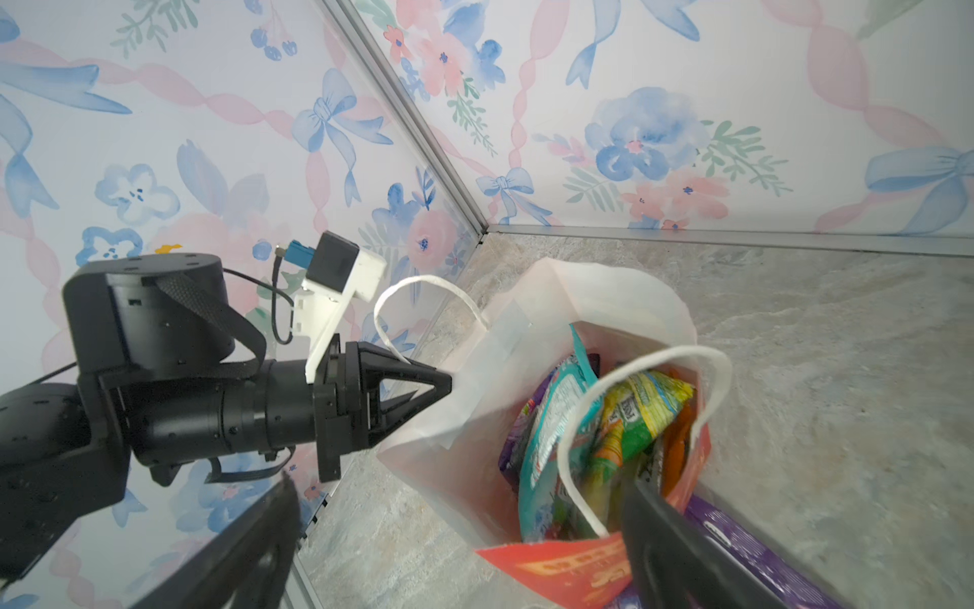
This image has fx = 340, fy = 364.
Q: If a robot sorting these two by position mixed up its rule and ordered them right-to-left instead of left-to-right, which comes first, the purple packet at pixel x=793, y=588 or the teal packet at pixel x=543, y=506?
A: the purple packet
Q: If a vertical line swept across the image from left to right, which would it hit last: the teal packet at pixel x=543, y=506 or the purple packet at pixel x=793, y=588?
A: the purple packet
